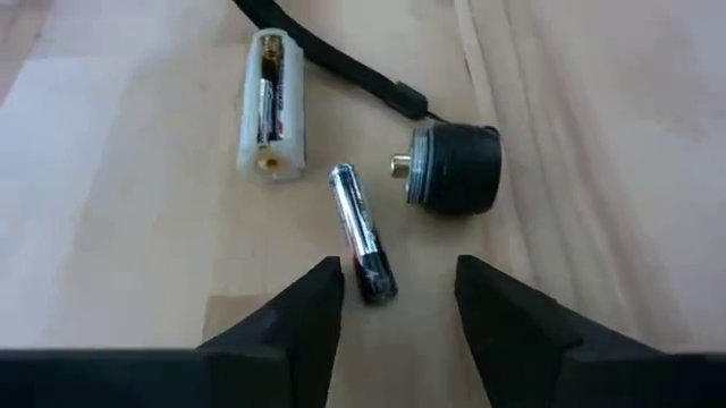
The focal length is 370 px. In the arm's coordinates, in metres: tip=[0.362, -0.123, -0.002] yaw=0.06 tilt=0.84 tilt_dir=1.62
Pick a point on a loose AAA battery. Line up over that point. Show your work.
Loose AAA battery: at (362, 231)
Going straight down, the gripper lands at: (400, 272)
Error right in the image ≈ -0.011 m
Error up in the image ≈ 0.009 m
Image right, in the arm's axes = (cos(yaw), sin(yaw)) = (cos(0.06), sin(0.06)) = (0.998, 0.060)
Image up, in the arm's axes = (-sin(yaw), cos(yaw)) = (-0.060, 0.998)
Move = error right × image right + error up × image up = -0.011 × (0.998, 0.060) + 0.009 × (-0.060, 0.998) = (-0.012, 0.008) m
New position = tip + move = (0.362, -0.123) + (-0.012, 0.008) = (0.350, -0.115) m
Distance to move = √((-0.012)² + 0.008²) = 0.014 m
Lined up already (within 0.02 m)? 0.014 < 0.02, so yes
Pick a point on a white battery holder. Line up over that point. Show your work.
White battery holder: at (272, 108)
Going straight down, the gripper lands at: (400, 272)
Error right in the image ≈ -0.040 m
Error up in the image ≈ 0.048 m
Image right, in the arm's axes = (cos(yaw), sin(yaw)) = (cos(0.06), sin(0.06)) = (0.998, 0.060)
Image up, in the arm's axes = (-sin(yaw), cos(yaw)) = (-0.060, 0.998)
Move = error right × image right + error up × image up = -0.040 × (0.998, 0.060) + 0.048 × (-0.060, 0.998) = (-0.043, 0.046) m
New position = tip + move = (0.362, -0.123) + (-0.043, 0.046) = (0.319, -0.077) m
Distance to move = √((-0.043)² + 0.046²) = 0.063 m
Lined up already (within 0.02 m)? 0.063 ≥ 0.02, so no
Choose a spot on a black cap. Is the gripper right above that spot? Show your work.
Black cap: at (455, 168)
Going straight down, the gripper lands at: (400, 272)
Error right in the image ≈ 0.013 m
Error up in the image ≈ 0.019 m
Image right, in the arm's axes = (cos(yaw), sin(yaw)) = (cos(0.06), sin(0.06)) = (0.998, 0.060)
Image up, in the arm's axes = (-sin(yaw), cos(yaw)) = (-0.060, 0.998)
Move = error right × image right + error up × image up = 0.013 × (0.998, 0.060) + 0.019 × (-0.060, 0.998) = (0.012, 0.020) m
New position = tip + move = (0.362, -0.123) + (0.012, 0.020) = (0.374, -0.103) m
Distance to move = √(0.012² + 0.020²) = 0.023 m
Lined up (within 0.02 m)? 0.023 ≥ 0.02, so no
